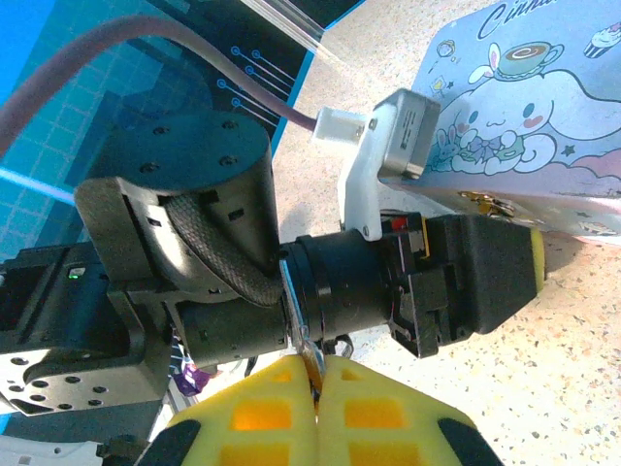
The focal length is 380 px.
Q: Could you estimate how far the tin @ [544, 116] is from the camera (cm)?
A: ~18.2 cm.
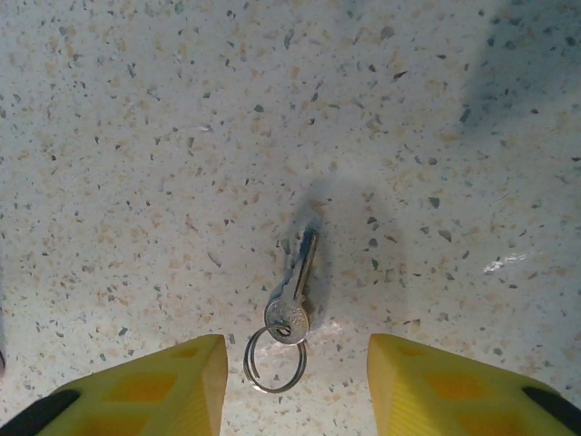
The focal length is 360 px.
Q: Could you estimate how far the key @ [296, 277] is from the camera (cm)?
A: ~11.4 cm.
